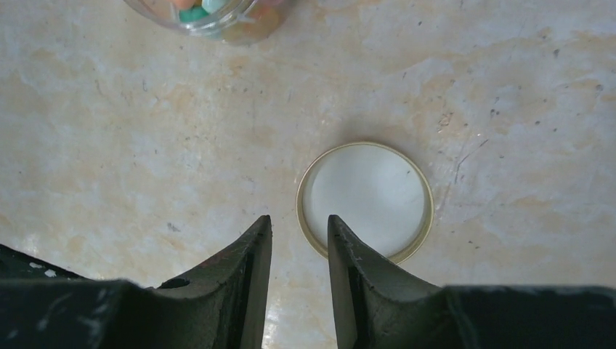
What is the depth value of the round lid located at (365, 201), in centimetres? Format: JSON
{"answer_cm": 20.6}
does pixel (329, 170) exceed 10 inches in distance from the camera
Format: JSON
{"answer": false}
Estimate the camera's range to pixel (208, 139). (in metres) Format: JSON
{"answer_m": 0.220}
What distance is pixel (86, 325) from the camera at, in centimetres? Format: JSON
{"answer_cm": 3.0}
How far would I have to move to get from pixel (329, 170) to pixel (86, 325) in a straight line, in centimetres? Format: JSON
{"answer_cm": 17.9}
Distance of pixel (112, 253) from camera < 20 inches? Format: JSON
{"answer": true}
